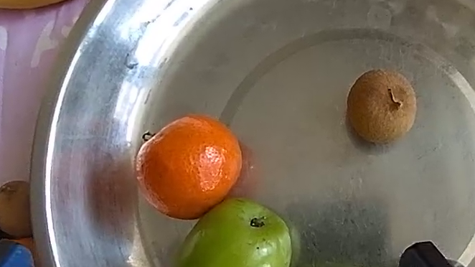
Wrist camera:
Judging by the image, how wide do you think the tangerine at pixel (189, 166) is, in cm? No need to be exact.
4 centimetres, roughly.
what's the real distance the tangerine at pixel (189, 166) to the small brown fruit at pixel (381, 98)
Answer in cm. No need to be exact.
It's about 7 centimetres.
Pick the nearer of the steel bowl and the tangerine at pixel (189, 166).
The tangerine, by the look of it.
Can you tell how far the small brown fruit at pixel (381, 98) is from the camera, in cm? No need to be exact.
Roughly 14 centimetres from the viewpoint.
